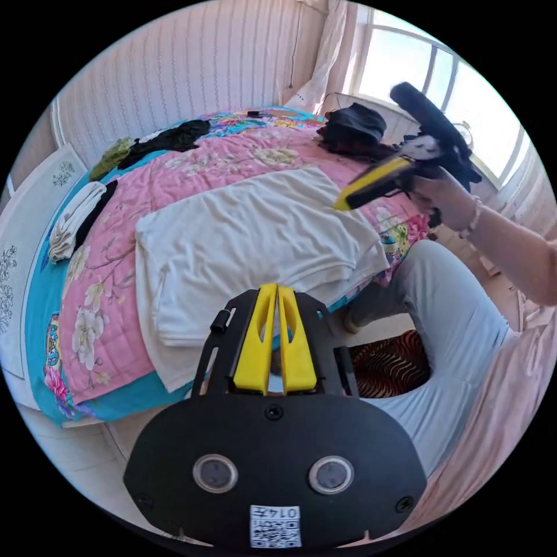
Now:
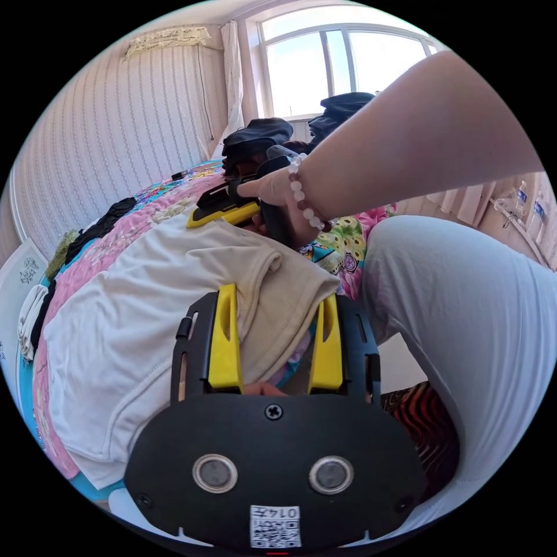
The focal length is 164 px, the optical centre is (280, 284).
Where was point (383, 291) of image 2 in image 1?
[408, 279]
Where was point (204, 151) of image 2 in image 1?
[278, 95]
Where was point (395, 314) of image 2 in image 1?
[410, 294]
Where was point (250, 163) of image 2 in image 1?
[349, 145]
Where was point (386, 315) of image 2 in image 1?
[403, 294]
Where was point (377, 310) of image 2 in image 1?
[399, 288]
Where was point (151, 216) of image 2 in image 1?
[250, 151]
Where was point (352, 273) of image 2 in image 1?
[397, 260]
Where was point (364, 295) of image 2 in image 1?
[394, 279]
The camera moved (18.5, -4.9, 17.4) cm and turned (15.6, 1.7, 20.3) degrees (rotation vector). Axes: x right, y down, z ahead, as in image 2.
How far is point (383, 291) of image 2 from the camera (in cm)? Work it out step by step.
Same point in image 1: (408, 279)
Lens distortion: too large to triangulate
Depth by eye ≈ 25.8 cm
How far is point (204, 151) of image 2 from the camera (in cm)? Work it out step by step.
Same point in image 1: (278, 95)
Lens distortion: too large to triangulate
Depth by eye ≈ 159.8 cm
